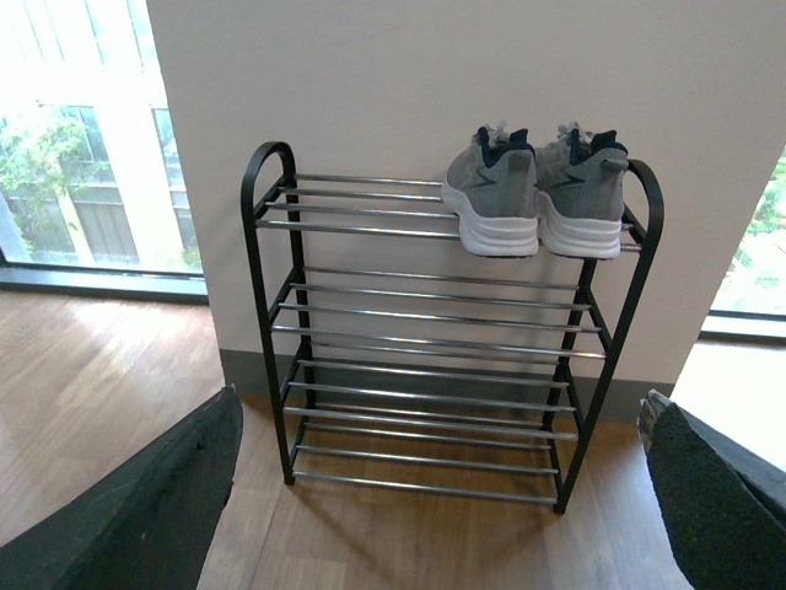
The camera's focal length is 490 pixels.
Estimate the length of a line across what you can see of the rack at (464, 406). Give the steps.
Actual size ≈ 45.8 cm
Edge pixels: (258, 320), (626, 338)
Size in pixels = sqrt((626 - 258)^2 + (338 - 320)^2) = 368 px
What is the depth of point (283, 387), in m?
0.833
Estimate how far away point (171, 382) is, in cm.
107.6
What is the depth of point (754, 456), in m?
0.078
